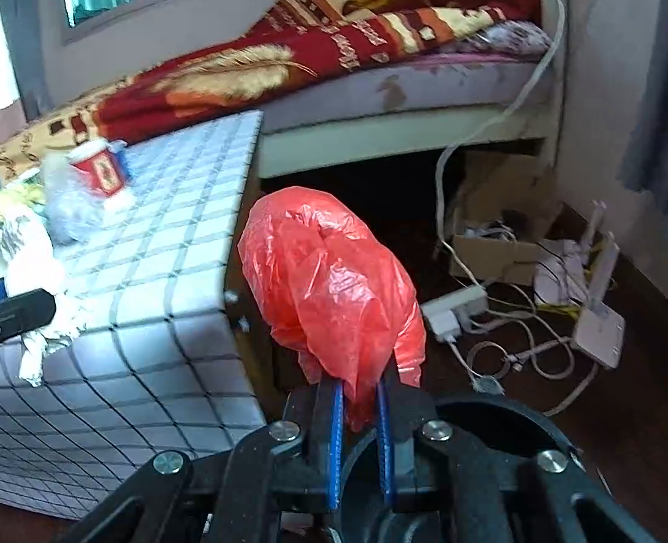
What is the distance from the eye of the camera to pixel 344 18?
3.916 feet

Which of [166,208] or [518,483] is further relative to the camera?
[166,208]

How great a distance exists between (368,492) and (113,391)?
286 millimetres

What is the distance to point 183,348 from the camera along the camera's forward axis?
0.772 feet

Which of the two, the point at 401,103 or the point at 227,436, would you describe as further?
the point at 401,103

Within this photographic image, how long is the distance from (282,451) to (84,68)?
2.527m

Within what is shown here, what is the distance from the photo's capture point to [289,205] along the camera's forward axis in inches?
5.26

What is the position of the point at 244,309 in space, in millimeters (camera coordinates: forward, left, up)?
(254, 62, -26)

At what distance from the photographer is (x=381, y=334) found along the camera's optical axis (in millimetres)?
105

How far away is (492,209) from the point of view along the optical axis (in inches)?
36.81

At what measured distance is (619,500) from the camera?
15.01 inches

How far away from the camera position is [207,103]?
64.2cm

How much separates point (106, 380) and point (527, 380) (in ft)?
2.121

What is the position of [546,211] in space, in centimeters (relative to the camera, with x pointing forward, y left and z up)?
(74.1, -47.5, 13.2)

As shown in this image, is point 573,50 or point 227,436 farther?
point 573,50

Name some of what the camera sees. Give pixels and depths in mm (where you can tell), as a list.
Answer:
- bunched red plastic bag [333,291]: 102 mm
- cardboard box [498,254]: 761 mm
- power strip [455,309]: 705 mm
- trash bin [400,536]

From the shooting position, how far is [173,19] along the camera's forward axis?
5.378 ft

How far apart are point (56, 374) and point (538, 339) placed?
762mm
